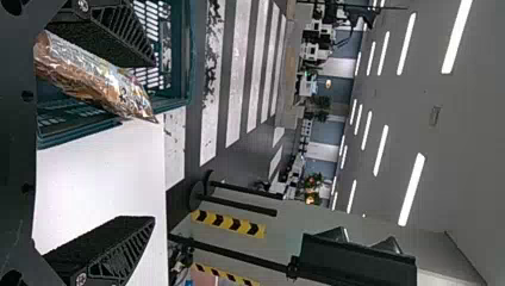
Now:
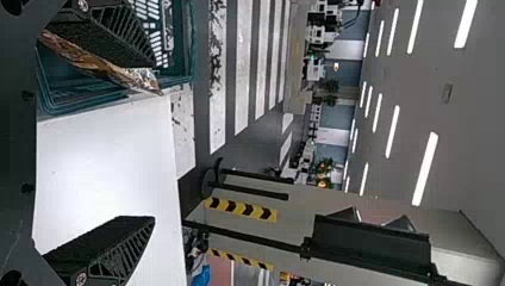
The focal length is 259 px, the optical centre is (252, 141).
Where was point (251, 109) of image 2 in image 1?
[244, 121]
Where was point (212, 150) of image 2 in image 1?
[202, 162]
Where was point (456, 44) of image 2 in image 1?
[443, 70]
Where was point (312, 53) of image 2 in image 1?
[306, 69]
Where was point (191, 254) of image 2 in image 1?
[174, 269]
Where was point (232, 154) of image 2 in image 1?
[222, 166]
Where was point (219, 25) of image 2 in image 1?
[216, 38]
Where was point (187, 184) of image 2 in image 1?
[175, 195]
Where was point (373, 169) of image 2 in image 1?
[361, 187]
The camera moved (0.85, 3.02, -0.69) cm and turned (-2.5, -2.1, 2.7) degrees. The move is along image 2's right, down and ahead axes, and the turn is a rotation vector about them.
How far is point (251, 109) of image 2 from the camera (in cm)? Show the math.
Same point in image 1: (244, 121)
Lens distortion: small
Corrected for the turn = (244, 121) rotated by (2.5, 2.1, -2.7) degrees = (252, 110)
Parallax in x = 252 - 251 = 1 px, too small to triangulate
Depth ≈ 406.0 cm
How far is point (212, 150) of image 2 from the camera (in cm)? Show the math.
Same point in image 1: (202, 162)
Lens distortion: small
Corrected for the turn = (202, 162) rotated by (2.5, 2.1, -2.7) degrees = (213, 153)
Parallax in y = 153 - 150 = 3 px, too small to triangulate
Depth ≈ 286.5 cm
